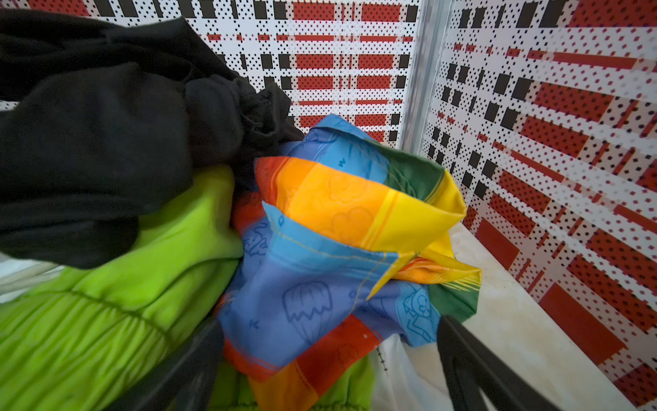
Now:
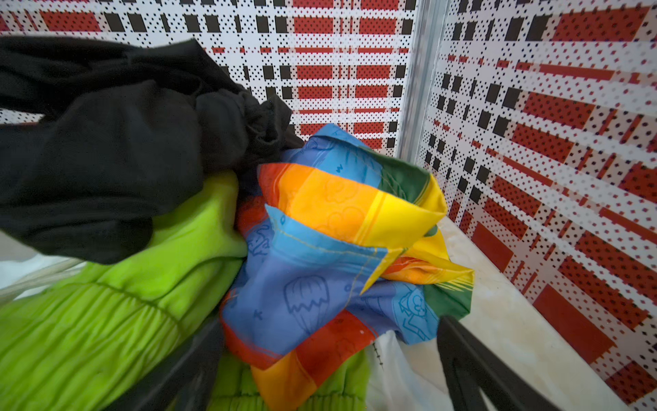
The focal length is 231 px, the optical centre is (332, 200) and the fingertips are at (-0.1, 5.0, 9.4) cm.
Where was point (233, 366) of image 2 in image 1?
[230, 374]
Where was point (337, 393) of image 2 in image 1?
[339, 403]
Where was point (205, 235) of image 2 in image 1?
[196, 235]
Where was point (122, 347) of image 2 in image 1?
[98, 365]
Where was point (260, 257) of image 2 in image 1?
[258, 257]
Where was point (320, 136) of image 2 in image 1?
[322, 128]
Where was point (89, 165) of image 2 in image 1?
[56, 158]
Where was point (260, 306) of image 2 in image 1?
[256, 314]
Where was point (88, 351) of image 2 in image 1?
[58, 373]
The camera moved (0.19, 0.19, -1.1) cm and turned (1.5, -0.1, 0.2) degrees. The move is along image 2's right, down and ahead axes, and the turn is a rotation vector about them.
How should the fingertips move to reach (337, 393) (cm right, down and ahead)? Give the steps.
In image 1: (339, 403)
Lens distortion: small
Corrected for the turn = (339, 403) rotated by (-1.5, 0.1, -0.2) degrees = (340, 414)
Disparity in y = 414 - 393 = 21 px
Pixels from centre = 414 - 200 = 214 px
Depth = (focal length * move down - pixels from centre * move ahead) / disparity = (231 * 0.19 - 214 * (-1.1)) / 21 = (43.89 - (-235.4)) / 21 = 279.29 / 21 = 13.3 cm
Right of the camera ~ 0.3 cm
Down from the camera ~ 10.4 cm
From the fingertips = (right, down, depth) - fingertips = (0.3, 10.4, 13.3) - (-0.1, 5.0, 9.4) = (0.4, 5.4, 3.9) cm
Is that point where the fingertips would close? no
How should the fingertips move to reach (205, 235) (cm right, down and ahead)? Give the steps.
In image 1: (196, 235)
Lens distortion: small
Corrected for the turn = (196, 235) rotated by (-1.5, 0.1, -0.2) degrees = (196, 242)
Disparity in x = 196 - 205 = -9 px, too small to triangulate
Depth ~ 12.0 cm
Right of the camera = (x - centre x) * depth / focal length = (205 - 332) * 12.0 / 231 = -6.6 cm
Down from the camera = (y - centre y) * depth / focal length = (235 - 200) * 12.0 / 231 = 1.8 cm
From the fingertips = (right, down, depth) - fingertips = (-6.6, 1.8, 12.0) - (-0.1, 5.0, 9.4) = (-6.5, -3.2, 2.6) cm
Is that point where the fingertips would close? no
